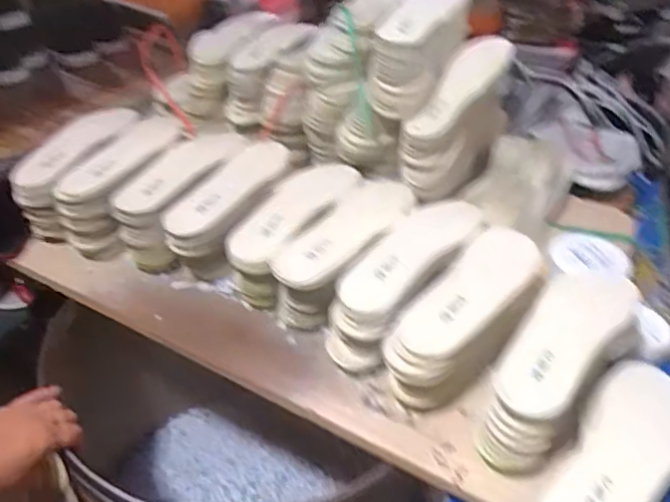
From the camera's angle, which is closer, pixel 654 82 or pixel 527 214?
pixel 527 214

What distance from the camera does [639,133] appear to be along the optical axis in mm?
1039

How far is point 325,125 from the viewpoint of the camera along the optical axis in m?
0.87

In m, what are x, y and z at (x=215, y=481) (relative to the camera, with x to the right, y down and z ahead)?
(-0.212, 0.410, 1.037)

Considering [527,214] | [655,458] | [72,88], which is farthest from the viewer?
[72,88]

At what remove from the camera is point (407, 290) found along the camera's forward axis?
2.124ft

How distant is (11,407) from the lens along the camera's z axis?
62.5 cm

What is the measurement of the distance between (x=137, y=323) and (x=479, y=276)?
1.438 feet

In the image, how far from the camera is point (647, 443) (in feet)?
1.89

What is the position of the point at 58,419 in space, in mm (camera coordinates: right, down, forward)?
(-299, 183, 630)

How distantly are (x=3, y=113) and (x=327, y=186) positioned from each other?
63.9 cm

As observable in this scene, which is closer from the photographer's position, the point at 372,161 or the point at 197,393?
the point at 372,161

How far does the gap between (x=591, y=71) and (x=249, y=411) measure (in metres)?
1.00

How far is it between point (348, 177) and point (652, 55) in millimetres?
831

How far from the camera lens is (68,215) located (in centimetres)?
79.1

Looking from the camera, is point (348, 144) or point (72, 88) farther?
point (72, 88)

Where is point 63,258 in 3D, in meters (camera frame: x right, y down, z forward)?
(-0.396, 0.011, 0.851)

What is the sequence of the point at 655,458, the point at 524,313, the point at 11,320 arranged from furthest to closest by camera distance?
the point at 11,320 > the point at 524,313 > the point at 655,458

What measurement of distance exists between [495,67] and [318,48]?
25.7 centimetres

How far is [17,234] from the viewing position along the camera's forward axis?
852 millimetres

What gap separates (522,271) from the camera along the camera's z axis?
26.60 inches

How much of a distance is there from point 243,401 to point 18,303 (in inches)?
17.93

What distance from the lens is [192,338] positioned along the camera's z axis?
73.2 centimetres
